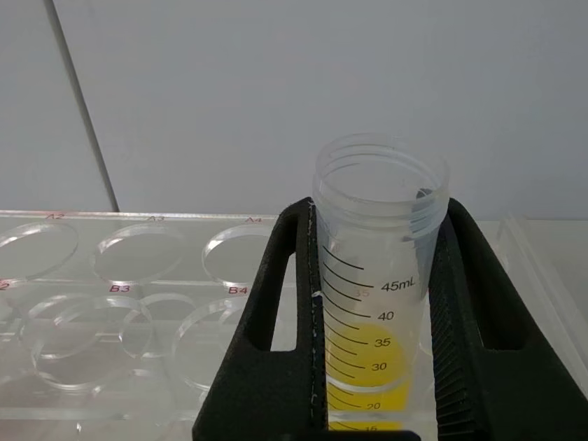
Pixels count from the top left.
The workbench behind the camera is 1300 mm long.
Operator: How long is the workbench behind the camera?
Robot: 1300 mm
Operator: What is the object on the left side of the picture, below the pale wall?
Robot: It is a transparent rack with round holes and red labels.
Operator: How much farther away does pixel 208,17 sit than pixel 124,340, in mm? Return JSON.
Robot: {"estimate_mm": 33}
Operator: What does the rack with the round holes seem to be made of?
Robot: Clear plastic, probably acrylic
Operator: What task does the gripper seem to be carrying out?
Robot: It seems to be picking up a tube from a rack or placing it there.
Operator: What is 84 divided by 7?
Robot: 84 divided by 7 is 12.
